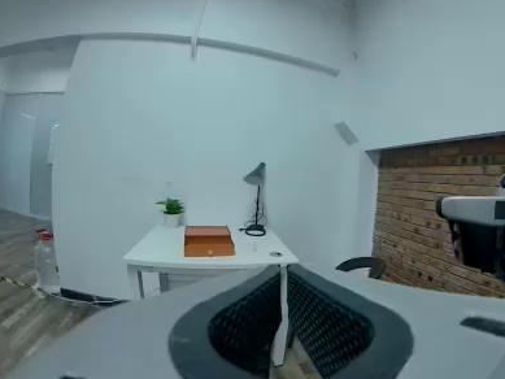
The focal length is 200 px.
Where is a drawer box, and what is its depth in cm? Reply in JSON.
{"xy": [204, 245], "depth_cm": 85.1}
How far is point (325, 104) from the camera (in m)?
1.668
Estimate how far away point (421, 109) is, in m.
1.094
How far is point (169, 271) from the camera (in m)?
0.743
